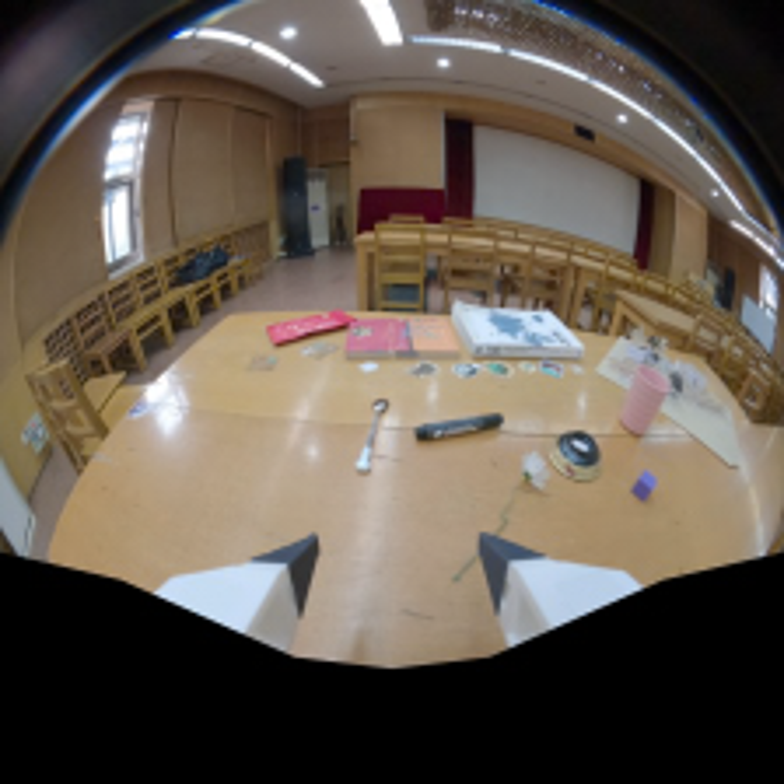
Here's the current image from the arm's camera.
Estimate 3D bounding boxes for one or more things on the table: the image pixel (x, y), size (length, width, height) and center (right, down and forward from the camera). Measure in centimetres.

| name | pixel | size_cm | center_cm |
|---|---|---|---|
| white artificial flower | [533, 470] | [4.0, 2.3, 3.3] | [17.9, 10.5, 34.8] |
| black marker | [428, 432] | [13.1, 1.8, 2.0] | [10.0, 5.3, 43.0] |

